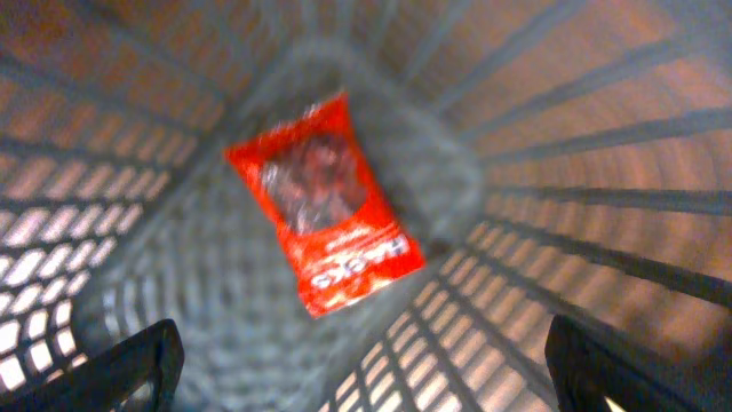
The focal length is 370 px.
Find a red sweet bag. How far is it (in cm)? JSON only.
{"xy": [301, 165], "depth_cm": 30.5}
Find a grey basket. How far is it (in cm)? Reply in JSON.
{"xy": [542, 109], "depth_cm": 20.8}
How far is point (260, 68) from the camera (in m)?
0.306
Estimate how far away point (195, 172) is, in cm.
32.4
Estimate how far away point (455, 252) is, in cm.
33.4
